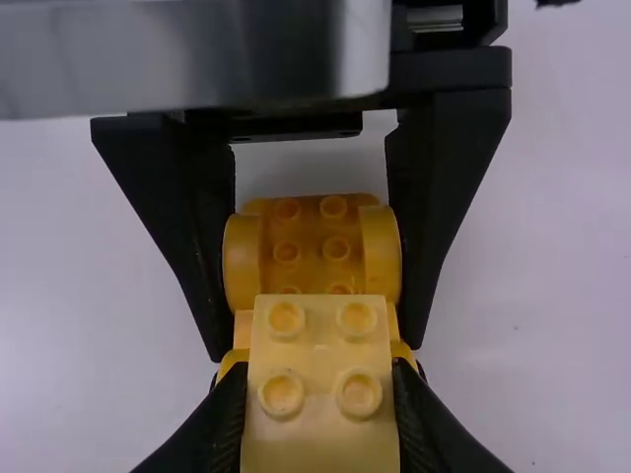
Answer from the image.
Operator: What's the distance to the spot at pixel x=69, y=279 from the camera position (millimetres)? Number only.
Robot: 154
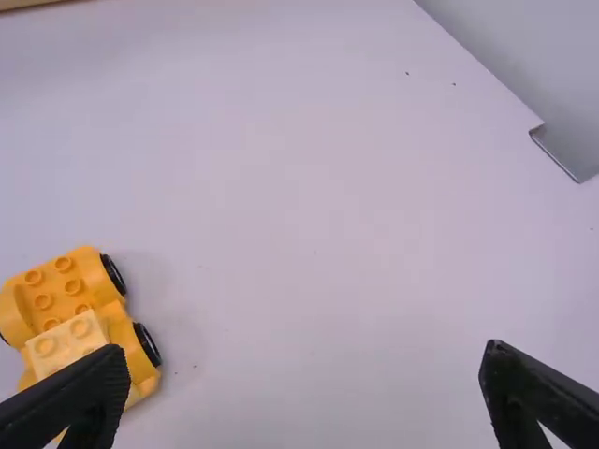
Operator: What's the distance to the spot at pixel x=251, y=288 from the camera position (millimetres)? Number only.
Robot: 236
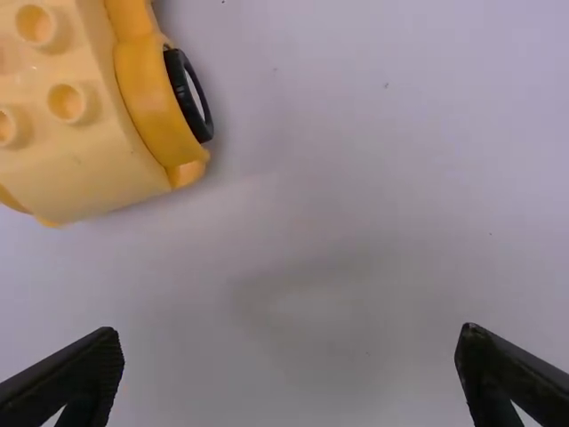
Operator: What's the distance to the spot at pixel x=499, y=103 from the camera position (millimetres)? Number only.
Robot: 115
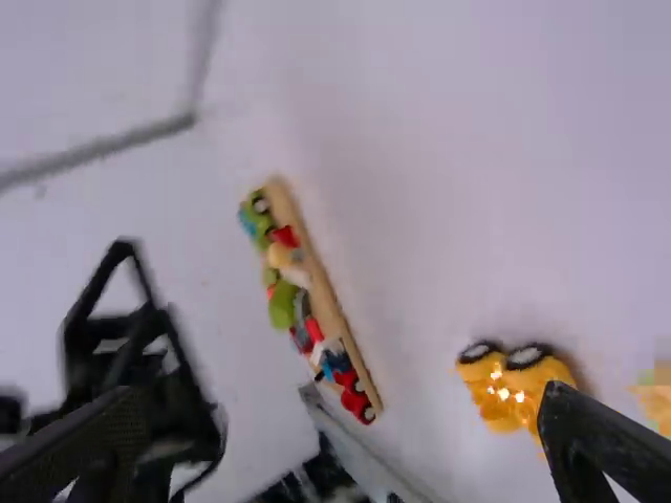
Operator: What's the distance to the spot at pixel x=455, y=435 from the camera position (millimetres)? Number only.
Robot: 425
